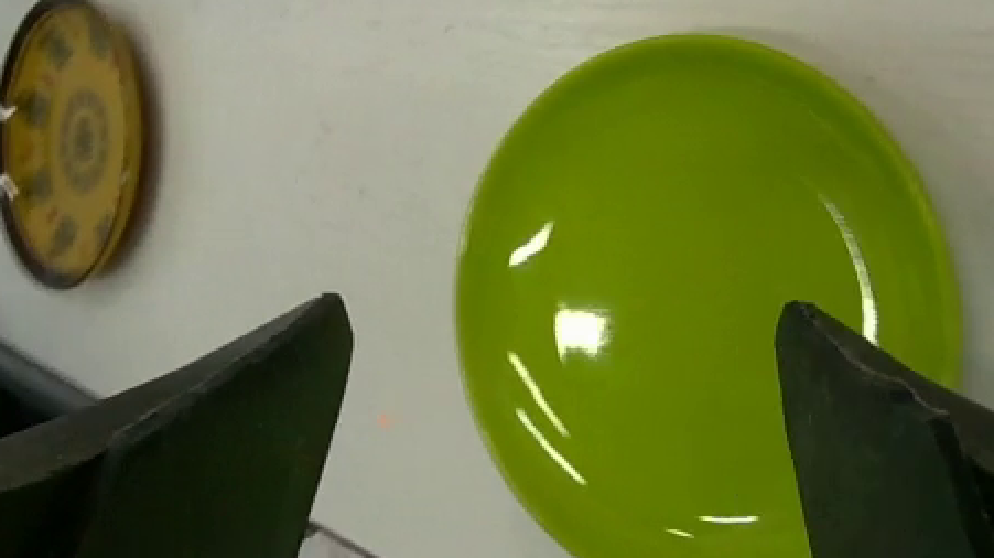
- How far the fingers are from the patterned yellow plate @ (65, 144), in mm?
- The fingertips are 418 mm from the patterned yellow plate.
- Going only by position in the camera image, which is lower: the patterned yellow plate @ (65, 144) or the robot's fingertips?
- In the camera image, the robot's fingertips appear lower than the patterned yellow plate @ (65, 144).
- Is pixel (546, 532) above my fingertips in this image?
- No.
